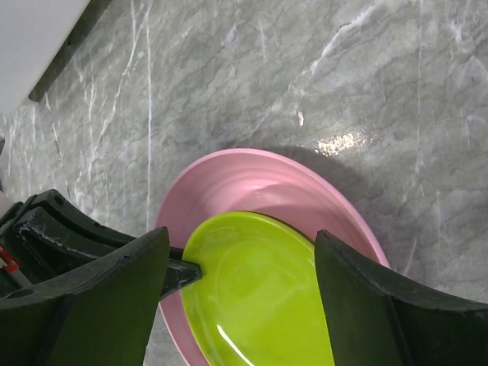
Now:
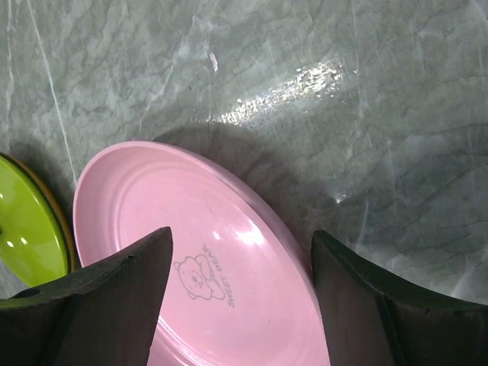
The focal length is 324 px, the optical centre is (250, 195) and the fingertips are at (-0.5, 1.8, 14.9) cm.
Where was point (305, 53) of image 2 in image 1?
[377, 120]
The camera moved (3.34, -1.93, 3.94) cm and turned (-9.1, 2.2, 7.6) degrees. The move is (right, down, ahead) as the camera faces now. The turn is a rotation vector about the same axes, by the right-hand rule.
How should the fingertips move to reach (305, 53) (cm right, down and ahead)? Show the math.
Same point in image 1: (377, 120)
Lens distortion: small
Without the rotation = (377, 120) rotated by (9.1, -2.2, -7.6) degrees = (355, 48)
Shift in x = 355 − 305 = 50 px
Pixels from centre = 355 − 250 = 105 px
Depth = (focal length × move right − pixels from centre × move ahead) / shift = (324 × 3.34 − 105 × 3.94) / 50 = (1082.16 − 413.7) / 50 = 668.46 / 50 = 13.4 cm
Right of the camera = (x − centre x) × depth / focal length = (305 − 250) × 13.4 / 324 = 2.3 cm
Down from the camera = (y − centre y) × depth / focal length = (53 − 195) × 13.4 / 324 = -5.9 cm
From the fingertips = (right, down, depth) − fingertips = (2.3, -5.9, 13.4) − (-0.5, 1.8, 14.9) = (2.8, -7.7, -1.5) cm
Would closing now pinch that exact spot? no
